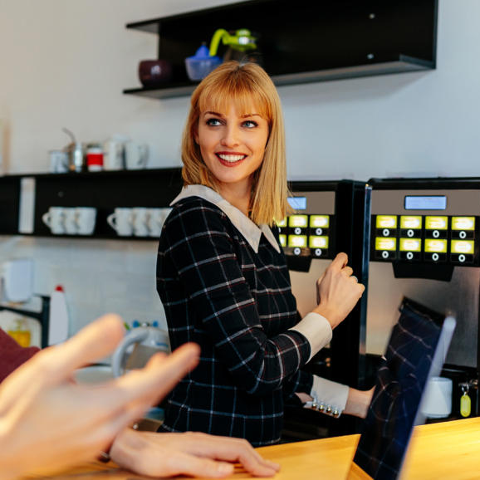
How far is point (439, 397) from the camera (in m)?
2.184
